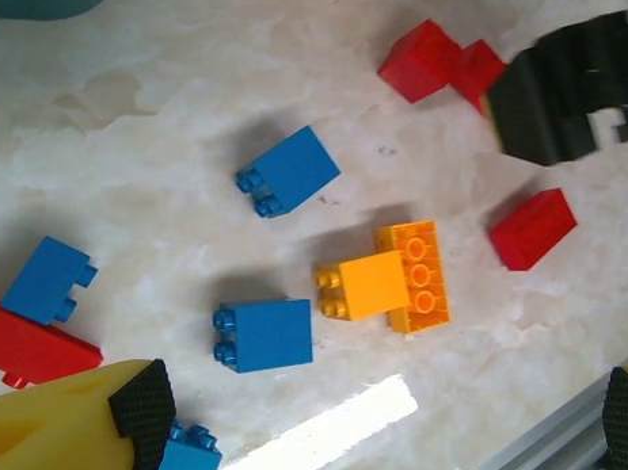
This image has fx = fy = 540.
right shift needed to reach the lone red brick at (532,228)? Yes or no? Yes.
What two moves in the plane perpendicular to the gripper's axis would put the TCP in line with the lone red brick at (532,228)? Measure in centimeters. right: 9.9, down: 11.0
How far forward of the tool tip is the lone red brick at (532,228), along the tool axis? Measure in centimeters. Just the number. 25.2
